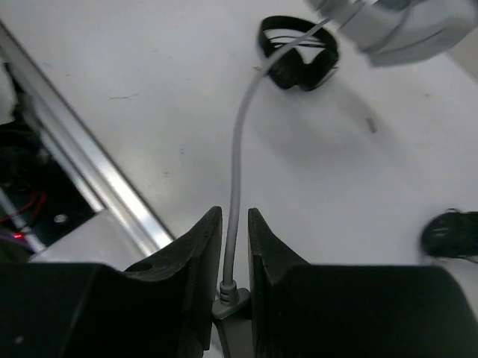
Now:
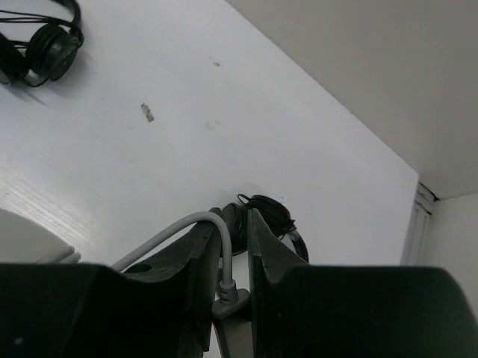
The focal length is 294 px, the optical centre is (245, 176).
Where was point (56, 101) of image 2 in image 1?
[309, 106]
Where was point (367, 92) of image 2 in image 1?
out of view
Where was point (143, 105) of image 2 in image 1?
[367, 119]
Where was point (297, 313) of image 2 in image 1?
on the gripper
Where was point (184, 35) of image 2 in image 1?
[400, 69]
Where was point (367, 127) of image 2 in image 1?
out of view
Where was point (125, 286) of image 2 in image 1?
on the gripper
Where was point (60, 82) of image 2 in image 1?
[313, 93]
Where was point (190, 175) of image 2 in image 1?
[403, 183]
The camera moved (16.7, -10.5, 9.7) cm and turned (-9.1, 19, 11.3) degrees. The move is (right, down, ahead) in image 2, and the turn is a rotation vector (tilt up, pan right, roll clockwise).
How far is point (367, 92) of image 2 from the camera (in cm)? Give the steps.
In image 1: out of view, so can't triangulate
Depth by eye ≈ 59.2 cm
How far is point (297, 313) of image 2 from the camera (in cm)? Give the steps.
In image 1: it moves with the camera, so can't triangulate
Depth by eye ≈ 3.1 cm
